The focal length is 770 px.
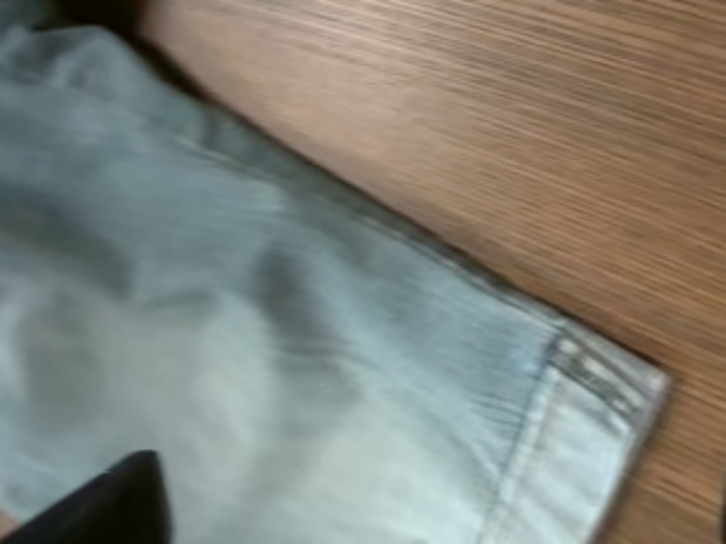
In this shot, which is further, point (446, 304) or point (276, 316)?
point (276, 316)

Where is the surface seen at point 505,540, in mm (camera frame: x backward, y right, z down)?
(-271, 51, 94)

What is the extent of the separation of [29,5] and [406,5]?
0.179 m

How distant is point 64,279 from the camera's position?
1.157 ft

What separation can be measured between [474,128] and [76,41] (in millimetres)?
183

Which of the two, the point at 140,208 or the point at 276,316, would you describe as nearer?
the point at 276,316

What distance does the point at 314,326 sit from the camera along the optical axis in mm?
301

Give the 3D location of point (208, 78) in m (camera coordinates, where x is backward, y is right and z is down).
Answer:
(-0.314, -0.061, -0.078)

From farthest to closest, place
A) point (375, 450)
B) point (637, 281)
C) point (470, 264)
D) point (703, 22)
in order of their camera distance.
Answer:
1. point (375, 450)
2. point (470, 264)
3. point (637, 281)
4. point (703, 22)

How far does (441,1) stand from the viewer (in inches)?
10.14

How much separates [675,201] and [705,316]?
3.7 cm

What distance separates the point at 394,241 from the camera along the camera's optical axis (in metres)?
0.279

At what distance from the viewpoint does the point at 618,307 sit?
23.9 centimetres

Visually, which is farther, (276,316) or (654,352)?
(276,316)

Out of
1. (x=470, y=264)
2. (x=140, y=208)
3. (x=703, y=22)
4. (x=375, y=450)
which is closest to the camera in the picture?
(x=703, y=22)

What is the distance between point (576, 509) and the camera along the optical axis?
25.6cm

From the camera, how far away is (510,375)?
262 mm

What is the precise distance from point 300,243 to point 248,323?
0.042 meters

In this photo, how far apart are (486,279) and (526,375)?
0.036 m

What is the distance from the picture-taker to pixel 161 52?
12.77 inches

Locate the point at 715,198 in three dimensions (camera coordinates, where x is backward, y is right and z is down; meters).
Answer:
(-0.220, 0.107, -0.022)

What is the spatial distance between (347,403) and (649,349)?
4.59 inches

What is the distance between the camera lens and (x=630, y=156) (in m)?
0.231
